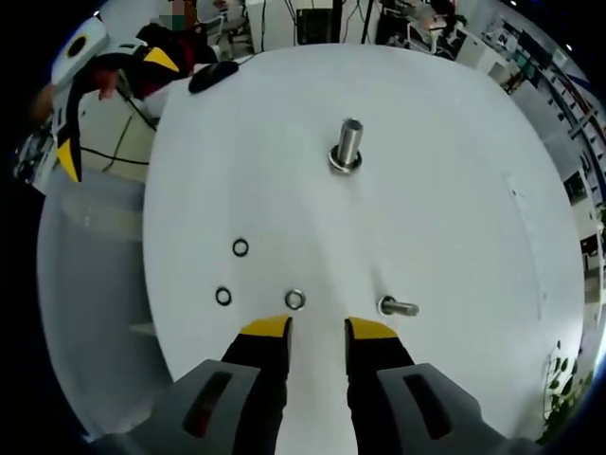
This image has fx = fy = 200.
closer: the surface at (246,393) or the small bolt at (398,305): The surface at (246,393).
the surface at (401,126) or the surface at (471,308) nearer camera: The surface at (471,308).
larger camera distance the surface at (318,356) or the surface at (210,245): The surface at (210,245).
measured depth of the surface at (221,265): 19 centimeters.
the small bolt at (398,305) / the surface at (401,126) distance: 24 centimeters.
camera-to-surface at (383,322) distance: 17 centimeters.
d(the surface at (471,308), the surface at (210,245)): 31 centimeters.
